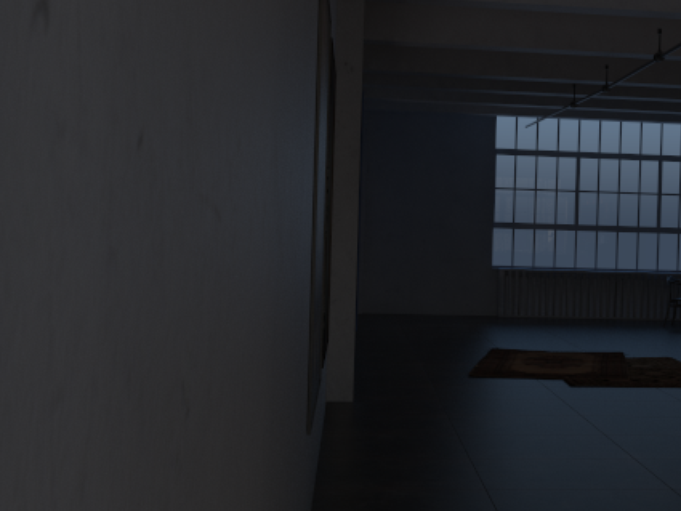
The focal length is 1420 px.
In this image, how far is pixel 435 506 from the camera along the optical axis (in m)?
7.65

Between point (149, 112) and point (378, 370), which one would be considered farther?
point (378, 370)

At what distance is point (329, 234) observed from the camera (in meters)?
10.9

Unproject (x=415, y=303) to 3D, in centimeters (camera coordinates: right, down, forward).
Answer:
(133, 85, 2533)

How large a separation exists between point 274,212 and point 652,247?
23.0 m

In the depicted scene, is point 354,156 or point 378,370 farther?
point 378,370

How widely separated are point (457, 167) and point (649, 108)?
15.0 feet

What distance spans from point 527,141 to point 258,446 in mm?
22950

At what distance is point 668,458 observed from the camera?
928 cm

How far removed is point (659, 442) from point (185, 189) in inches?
354

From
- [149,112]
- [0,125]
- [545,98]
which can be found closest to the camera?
[0,125]

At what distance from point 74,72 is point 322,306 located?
7.63 metres

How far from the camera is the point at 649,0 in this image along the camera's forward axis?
12.1 meters

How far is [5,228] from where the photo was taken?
28.5 inches

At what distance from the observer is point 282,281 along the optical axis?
3.63 m

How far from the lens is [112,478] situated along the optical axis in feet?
3.50

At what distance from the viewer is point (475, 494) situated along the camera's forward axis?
8.02 meters

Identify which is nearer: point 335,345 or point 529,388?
point 335,345

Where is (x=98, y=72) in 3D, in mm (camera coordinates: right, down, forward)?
(-154, -118, 961)

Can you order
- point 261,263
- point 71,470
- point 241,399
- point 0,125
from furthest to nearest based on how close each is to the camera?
1. point 261,263
2. point 241,399
3. point 71,470
4. point 0,125

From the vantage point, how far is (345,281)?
1231 cm

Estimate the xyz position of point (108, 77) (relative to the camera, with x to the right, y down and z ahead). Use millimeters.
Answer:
(-153, -120, 998)

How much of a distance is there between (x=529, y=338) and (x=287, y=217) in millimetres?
16424
